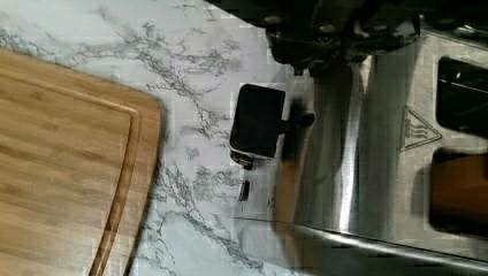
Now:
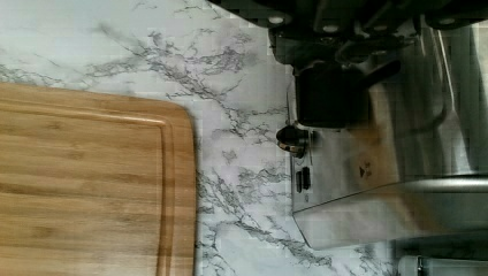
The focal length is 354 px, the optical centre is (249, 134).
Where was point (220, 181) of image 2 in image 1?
[178, 174]
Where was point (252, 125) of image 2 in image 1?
[220, 129]
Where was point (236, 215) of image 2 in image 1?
[186, 208]
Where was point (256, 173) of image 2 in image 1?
[213, 173]
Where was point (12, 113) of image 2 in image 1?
[1, 77]
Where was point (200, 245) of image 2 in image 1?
[147, 228]
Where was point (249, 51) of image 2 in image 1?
[234, 58]
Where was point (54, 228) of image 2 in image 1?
[19, 187]
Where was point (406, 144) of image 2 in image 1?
[306, 190]
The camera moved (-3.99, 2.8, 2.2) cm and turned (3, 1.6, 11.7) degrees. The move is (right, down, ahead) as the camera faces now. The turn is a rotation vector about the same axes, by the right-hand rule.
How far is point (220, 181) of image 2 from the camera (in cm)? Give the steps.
In image 1: (178, 174)
Lens distortion: small
Corrected for the turn = (178, 174) rotated by (-3, -1.6, -11.7) degrees = (179, 208)
Parallax in x = 179 - 220 = -41 px
Pixels from centre = 179 - 249 = -70 px
Depth = (focal length * move right - pixels from centre * move ahead) / parallax = (354 * (-3.99) - (-70) * 2.2) / (-41) = (-1412.46 - (-154)) / (-41) = -1258.46 / (-41) = 30.7 cm
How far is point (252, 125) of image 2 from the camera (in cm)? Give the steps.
In image 1: (220, 129)
Lens distortion: small
Corrected for the turn = (220, 129) rotated by (-3, -1.6, -11.7) degrees = (212, 154)
Parallax in x = 212 - 252 = -40 px
Pixels from centre = 212 - 249 = -37 px
Depth = (focal length * move right - pixels from centre * move ahead) / parallax = (354 * (-3.99) - (-37) * 2.2) / (-40) = (-1412.46 - (-81.4)) / (-40) = -1331.06 / (-40) = 33.3 cm
